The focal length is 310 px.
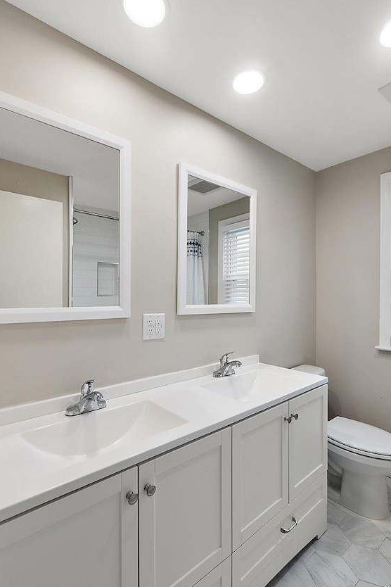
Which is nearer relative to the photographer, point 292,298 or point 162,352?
point 162,352

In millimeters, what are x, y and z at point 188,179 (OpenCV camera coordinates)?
(-37, -614, 1697)

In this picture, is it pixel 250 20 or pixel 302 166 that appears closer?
pixel 250 20

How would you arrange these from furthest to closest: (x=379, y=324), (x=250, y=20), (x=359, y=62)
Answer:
(x=379, y=324)
(x=359, y=62)
(x=250, y=20)

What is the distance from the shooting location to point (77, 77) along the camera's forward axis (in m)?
1.31

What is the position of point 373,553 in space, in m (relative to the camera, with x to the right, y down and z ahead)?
(0.93, 1.36, 1.58)

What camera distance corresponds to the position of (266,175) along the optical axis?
2.21 metres

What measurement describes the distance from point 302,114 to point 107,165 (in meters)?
1.23

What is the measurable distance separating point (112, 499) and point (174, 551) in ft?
1.13

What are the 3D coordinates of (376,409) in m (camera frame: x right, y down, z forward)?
(1.37, 0.88, 2.32)

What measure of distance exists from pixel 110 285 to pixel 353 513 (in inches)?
79.6

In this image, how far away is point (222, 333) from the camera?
1.88 metres

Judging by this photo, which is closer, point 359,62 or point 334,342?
point 359,62

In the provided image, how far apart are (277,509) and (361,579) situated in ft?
1.83

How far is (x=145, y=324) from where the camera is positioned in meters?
1.50

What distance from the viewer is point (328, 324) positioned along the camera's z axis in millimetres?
2624

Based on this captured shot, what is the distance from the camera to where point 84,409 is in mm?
1202

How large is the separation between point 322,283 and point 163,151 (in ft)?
5.81

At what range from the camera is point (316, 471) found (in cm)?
165

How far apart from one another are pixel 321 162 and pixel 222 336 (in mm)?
1700

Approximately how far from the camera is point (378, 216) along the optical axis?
2.35 meters

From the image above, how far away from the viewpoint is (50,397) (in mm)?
1205

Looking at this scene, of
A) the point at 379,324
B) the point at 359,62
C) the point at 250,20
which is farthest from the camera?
the point at 379,324
